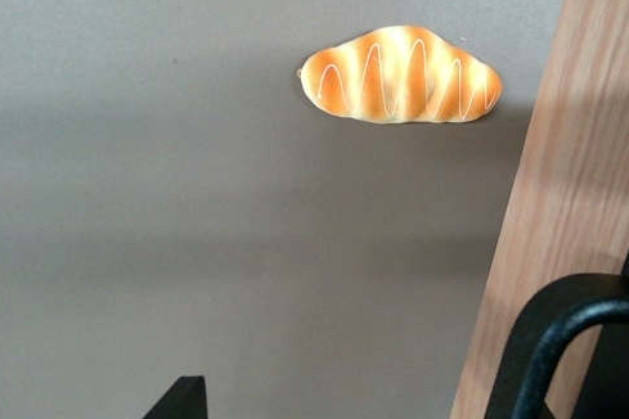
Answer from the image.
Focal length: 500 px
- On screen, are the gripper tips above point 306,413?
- Yes.
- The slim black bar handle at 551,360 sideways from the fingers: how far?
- 5.0 cm to the right.
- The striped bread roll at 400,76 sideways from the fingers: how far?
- 2.1 cm to the right.
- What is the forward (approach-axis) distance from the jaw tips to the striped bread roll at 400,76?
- About 16.8 cm.
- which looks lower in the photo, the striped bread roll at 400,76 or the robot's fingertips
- The robot's fingertips.
